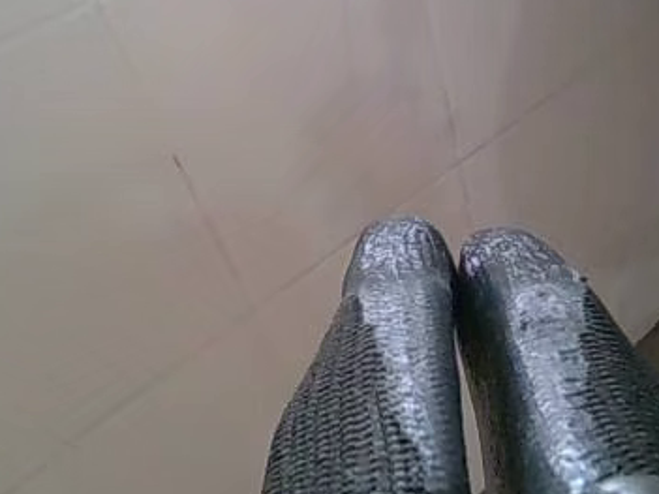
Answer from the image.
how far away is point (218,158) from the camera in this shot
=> Its depth is about 0.460 metres.
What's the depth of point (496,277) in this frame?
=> Maybe 0.079 metres.
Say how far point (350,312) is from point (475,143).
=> ~0.527 metres
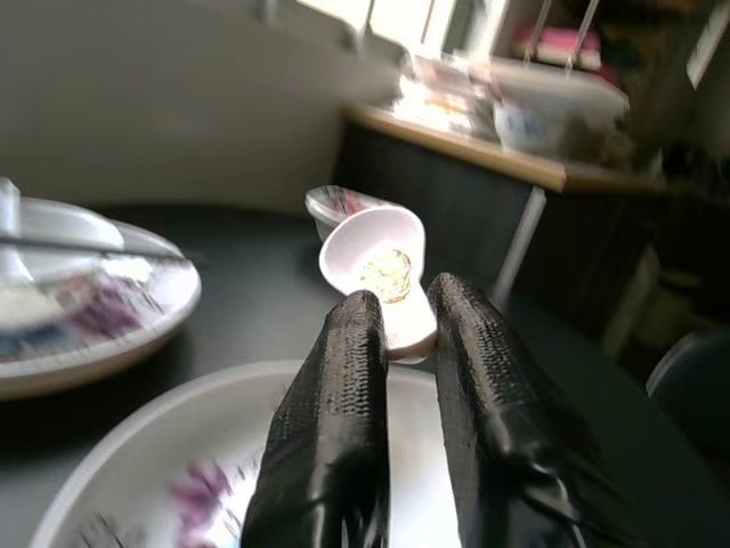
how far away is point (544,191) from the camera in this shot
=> Its depth is about 0.603 metres.
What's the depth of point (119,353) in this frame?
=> Maybe 0.254 metres.
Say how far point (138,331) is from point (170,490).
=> ~0.108 metres
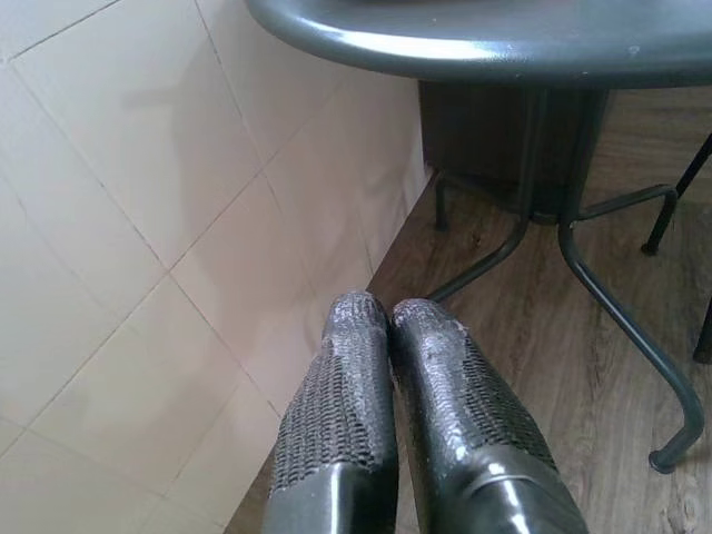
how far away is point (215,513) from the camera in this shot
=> Its depth is about 0.669 metres.
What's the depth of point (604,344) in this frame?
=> Maybe 0.804 metres.
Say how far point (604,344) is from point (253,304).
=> ~0.615 metres
